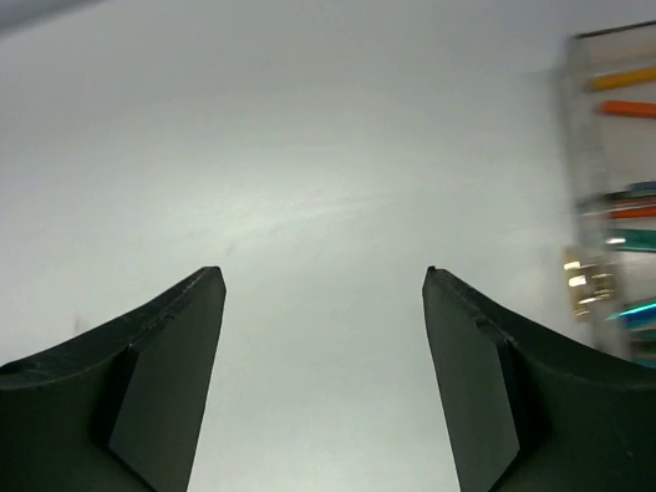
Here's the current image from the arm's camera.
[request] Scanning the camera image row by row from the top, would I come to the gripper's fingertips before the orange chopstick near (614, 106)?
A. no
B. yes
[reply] A
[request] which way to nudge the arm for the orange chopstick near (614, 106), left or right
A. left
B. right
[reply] B
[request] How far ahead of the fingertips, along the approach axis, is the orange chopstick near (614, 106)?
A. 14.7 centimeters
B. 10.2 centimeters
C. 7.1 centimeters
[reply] A
